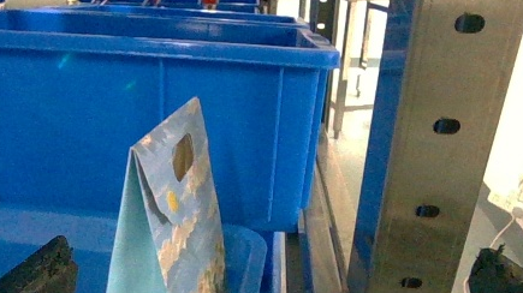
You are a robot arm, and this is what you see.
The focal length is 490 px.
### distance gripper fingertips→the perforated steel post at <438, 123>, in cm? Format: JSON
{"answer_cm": 16.2}

